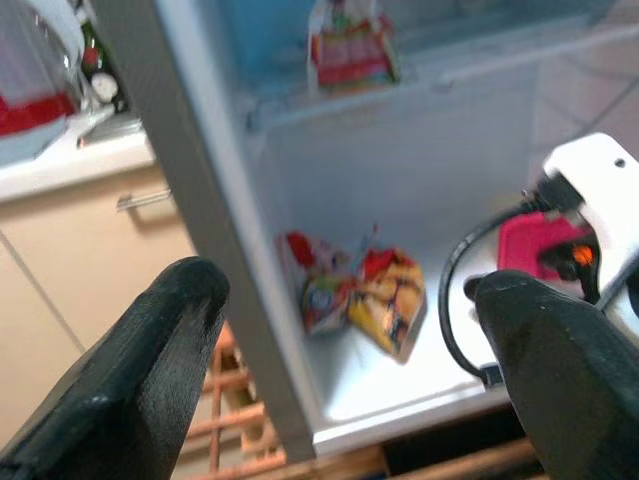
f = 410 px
The spot at pixel (632, 94) appears at a camera distance of 0.357 m.
The spot at pixel (254, 350) appears at a camera distance of 0.232 m.
The spot at pixel (342, 249) appears at a camera distance of 0.371 m.
The spot at pixel (147, 81) appears at a camera distance of 0.151 m.
The spot at pixel (36, 316) appears at a camera distance of 0.677 m.
The spot at pixel (354, 260) appears at a camera distance of 0.358 m.
The vector from the spot at pixel (36, 316) to the spot at pixel (457, 55) has a length of 0.742 m.
